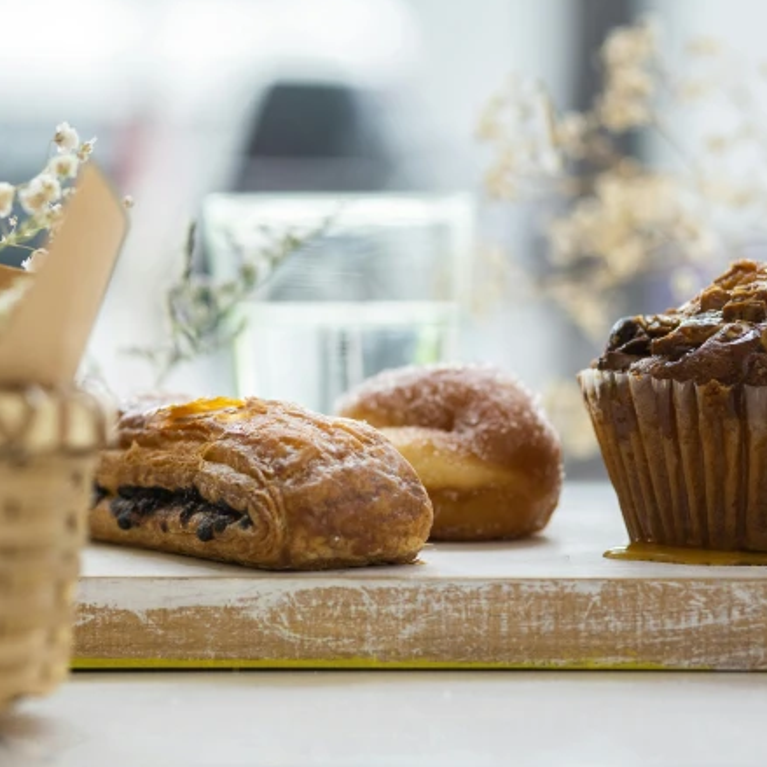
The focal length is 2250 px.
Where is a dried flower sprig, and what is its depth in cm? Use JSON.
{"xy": [217, 297], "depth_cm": 66.6}
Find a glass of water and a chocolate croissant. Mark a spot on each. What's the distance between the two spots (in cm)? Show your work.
Glass of water: pixel (341, 285), depth ~ 67.8 cm
Chocolate croissant: pixel (259, 486), depth ~ 52.8 cm
Gap across the image ~ 5.9 cm
Depth gap = 67.8 - 52.8 = 15.0 cm
Distance = sqrt(gap across the image**2 + depth gap**2) = sqrt(5.9**2 + 15.0**2) = 16.1 cm
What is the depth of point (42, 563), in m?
0.41
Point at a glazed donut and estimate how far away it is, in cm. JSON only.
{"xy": [469, 446], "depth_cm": 60.0}
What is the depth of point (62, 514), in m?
0.41
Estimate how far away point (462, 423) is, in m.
0.61
